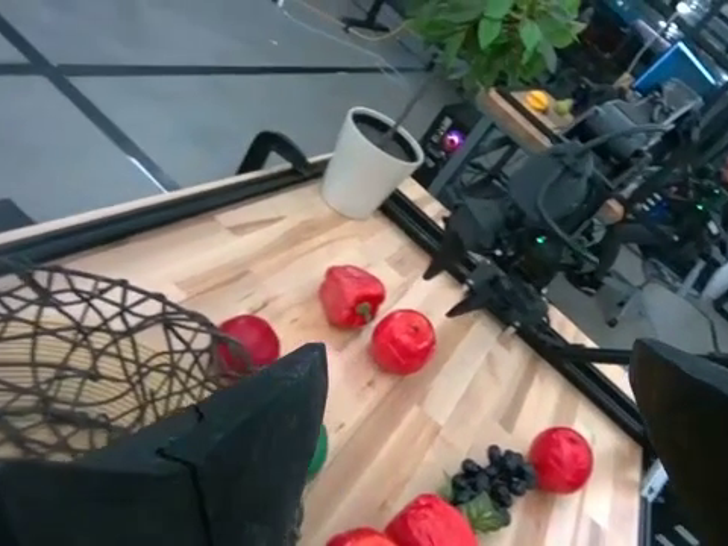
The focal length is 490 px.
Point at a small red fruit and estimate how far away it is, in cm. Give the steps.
Position in the image: (561, 457)
Edge pixels: (560, 428), (560, 492)
Span in pixels = 492 − 428 = 64 px
True span ≈ 7.5 cm
Distance from the camera = focal length × true span ÷ span in pixels = 490 × 7.5 ÷ 64 = 57.4 cm
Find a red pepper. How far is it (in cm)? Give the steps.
Position in the image: (354, 288)
Edge pixels: (320, 296), (384, 296)
Span in pixels = 384 − 320 = 64 px
True span ≈ 7.8 cm
Distance from the camera = focal length × true span ÷ span in pixels = 490 × 7.8 ÷ 64 = 59.7 cm
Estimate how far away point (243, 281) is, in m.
0.576
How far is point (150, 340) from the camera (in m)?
0.458
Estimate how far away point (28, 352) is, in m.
0.369
